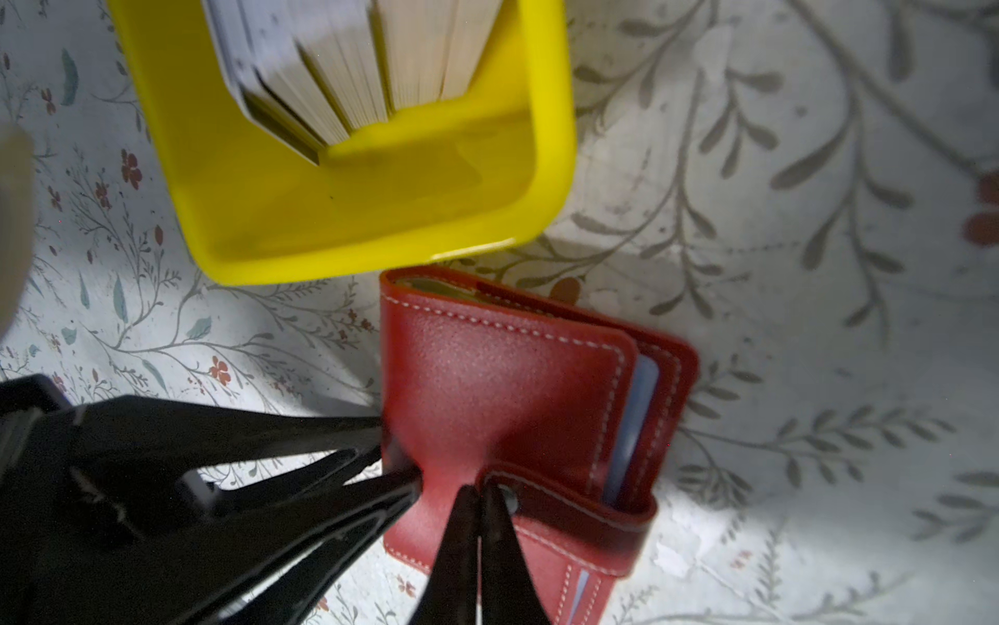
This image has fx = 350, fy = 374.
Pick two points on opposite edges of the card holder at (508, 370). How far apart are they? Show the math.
True size ≈ 7.7 cm
Edges: (383, 410), (651, 492)
Size in pixels = √((651 − 383)² + (492 − 410)²) = 280 px
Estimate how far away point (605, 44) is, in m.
0.074
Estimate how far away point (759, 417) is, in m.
0.081
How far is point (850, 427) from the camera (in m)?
0.075
